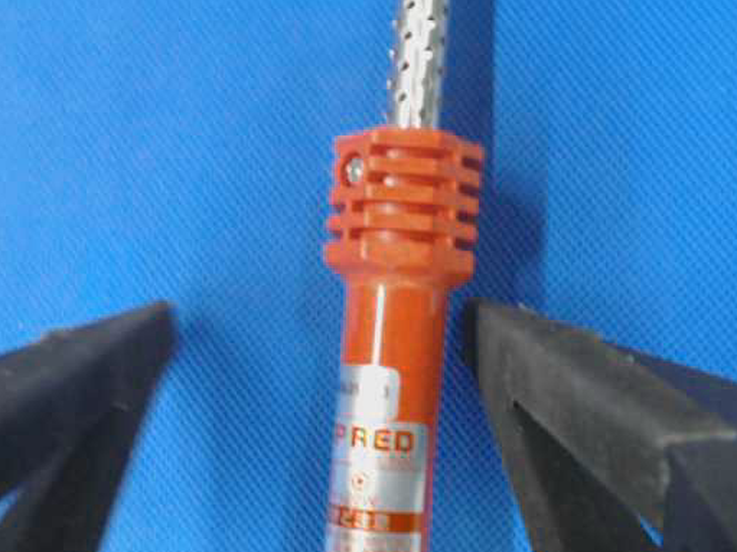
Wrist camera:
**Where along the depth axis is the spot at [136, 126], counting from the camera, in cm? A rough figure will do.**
15 centimetres

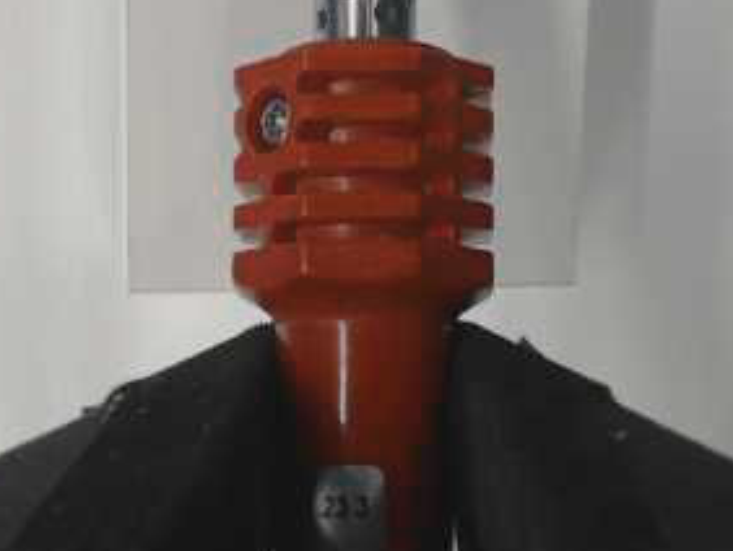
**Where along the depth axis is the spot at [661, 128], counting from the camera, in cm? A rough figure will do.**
23 centimetres

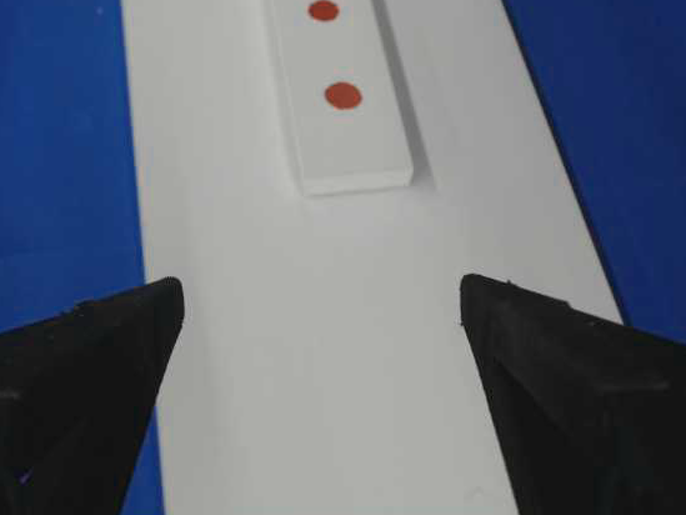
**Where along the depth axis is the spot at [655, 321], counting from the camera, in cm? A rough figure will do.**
39 centimetres

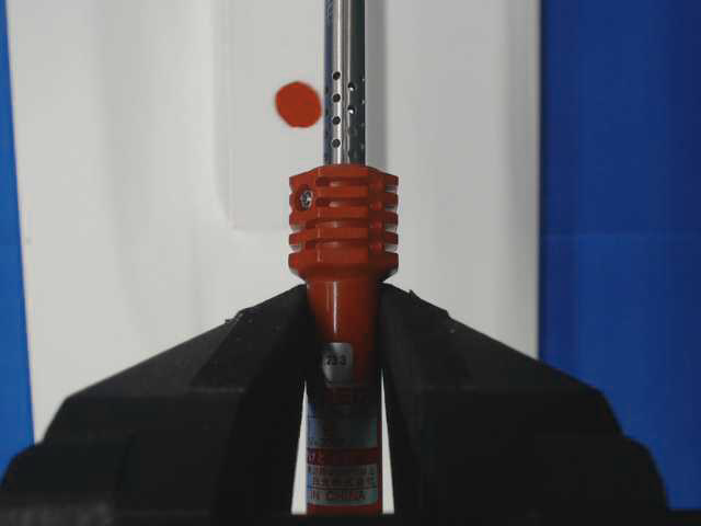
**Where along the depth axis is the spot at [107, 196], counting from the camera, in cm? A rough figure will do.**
29 centimetres

